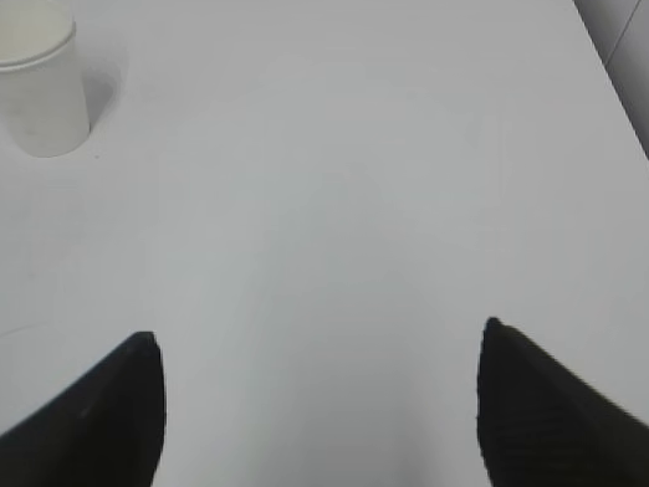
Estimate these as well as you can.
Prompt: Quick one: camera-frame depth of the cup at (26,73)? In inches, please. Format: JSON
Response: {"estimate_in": 14.5}

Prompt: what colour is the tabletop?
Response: The tabletop is white, slightly greyish.

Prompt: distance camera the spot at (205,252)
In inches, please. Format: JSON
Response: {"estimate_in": 15.5}

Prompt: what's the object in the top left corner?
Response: a cup

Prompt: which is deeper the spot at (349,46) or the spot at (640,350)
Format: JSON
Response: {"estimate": "spot at (349,46)"}

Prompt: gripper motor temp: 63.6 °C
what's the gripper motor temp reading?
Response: 63.6 °C

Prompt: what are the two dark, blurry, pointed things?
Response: They look like the gripper's fingers.

